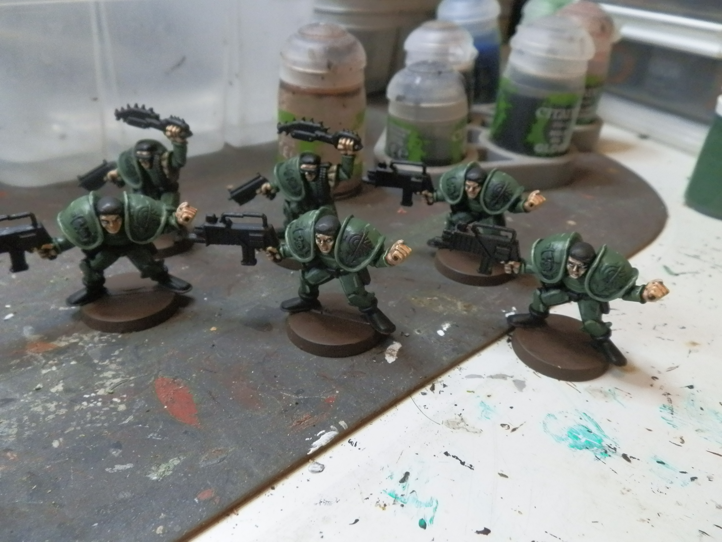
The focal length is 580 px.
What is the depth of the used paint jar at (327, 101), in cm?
22.5
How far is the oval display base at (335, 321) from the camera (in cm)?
15.1
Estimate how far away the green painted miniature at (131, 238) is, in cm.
14.5
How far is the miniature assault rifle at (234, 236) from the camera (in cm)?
14.9
